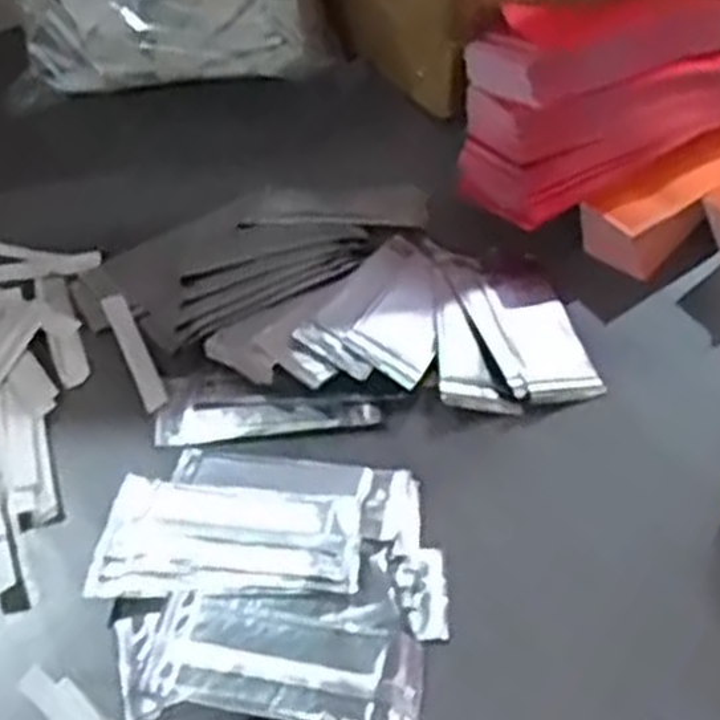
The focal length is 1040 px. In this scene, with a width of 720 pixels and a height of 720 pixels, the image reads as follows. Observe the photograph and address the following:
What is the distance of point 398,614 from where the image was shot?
0.488 m

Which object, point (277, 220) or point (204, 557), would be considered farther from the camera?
point (277, 220)

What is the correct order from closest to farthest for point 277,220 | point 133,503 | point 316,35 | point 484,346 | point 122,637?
point 122,637
point 133,503
point 484,346
point 277,220
point 316,35

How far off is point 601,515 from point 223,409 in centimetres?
21.2

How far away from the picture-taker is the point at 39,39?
738mm

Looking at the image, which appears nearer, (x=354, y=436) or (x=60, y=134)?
(x=354, y=436)

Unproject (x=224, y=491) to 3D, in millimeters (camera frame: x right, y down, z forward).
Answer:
(-68, 66, 537)

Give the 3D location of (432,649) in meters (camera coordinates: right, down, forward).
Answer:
(0.034, 0.134, 0.487)

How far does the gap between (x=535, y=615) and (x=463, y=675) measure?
0.047 m

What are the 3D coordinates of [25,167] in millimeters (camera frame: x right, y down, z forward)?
(-242, -140, 778)

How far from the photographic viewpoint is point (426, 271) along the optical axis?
63.3cm

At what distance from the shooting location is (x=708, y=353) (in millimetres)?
612

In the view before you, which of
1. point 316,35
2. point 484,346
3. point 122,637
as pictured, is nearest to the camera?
point 122,637

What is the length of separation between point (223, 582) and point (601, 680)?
182 millimetres

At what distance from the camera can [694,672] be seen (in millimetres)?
479

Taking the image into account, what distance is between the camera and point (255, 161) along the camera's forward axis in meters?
0.748

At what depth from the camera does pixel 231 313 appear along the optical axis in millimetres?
612

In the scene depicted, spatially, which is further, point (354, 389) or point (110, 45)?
point (110, 45)

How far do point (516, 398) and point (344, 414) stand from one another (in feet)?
0.315

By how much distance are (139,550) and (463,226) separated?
0.955 ft

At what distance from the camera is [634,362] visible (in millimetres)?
609

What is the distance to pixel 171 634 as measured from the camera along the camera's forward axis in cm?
48.5

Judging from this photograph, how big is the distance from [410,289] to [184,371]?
13.8 centimetres
